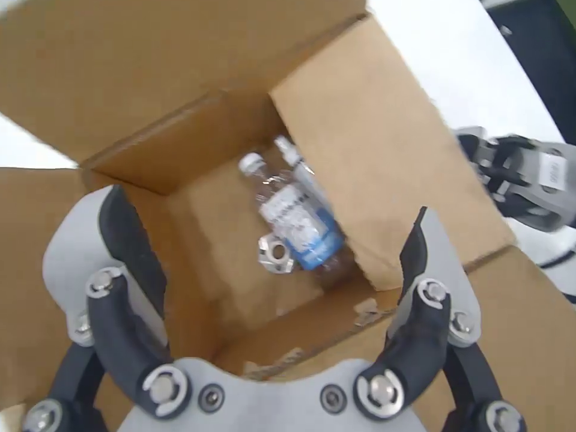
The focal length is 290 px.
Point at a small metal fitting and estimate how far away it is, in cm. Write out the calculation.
Pixel: (274, 256)
Edge pixels: (260, 238), (286, 273)
Apparent span = sqrt((286 - 260)^2 + (273 - 238)^2) = 44 px
Actual span ≈ 5.6 cm
Depth = focal length * actual span / apparent span = 290 * 5.6 / 44 = 36.9 cm
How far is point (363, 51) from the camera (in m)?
0.258
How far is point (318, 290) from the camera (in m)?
0.369
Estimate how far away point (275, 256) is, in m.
0.376
